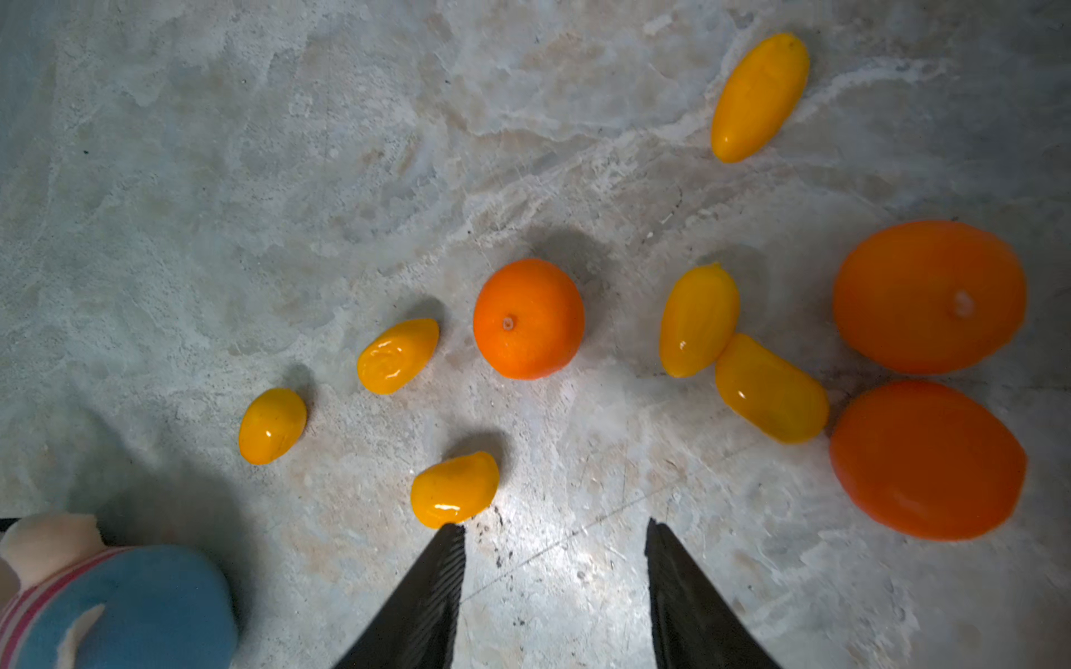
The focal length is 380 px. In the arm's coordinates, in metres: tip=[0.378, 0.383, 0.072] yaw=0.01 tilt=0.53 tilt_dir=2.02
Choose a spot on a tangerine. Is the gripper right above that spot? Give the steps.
Tangerine: pixel (530, 305)
Spot straight below the gripper: (584, 462)
Gap right in the picture ~ -0.015 m
Gap up in the picture ~ 0.059 m
Picture right, in the arm's axes = (cos(yaw), sin(yaw)) = (cos(0.01), sin(0.01)) = (1.000, 0.010)
Picture up, in the arm's axes = (-sin(yaw), cos(yaw)) = (-0.010, 1.000)
Move = gap right * picture right + gap up * picture up = -0.015 * (1.000, 0.010) + 0.059 * (-0.010, 1.000) = (-0.016, 0.059) m
New position = tip + move = (0.378, 0.383) + (-0.016, 0.059) = (0.362, 0.442) m
Length of the move = sqrt((-0.016)**2 + 0.059**2) = 0.061 m
Lined up (within 0.02 m)? 0.061 >= 0.02, so no
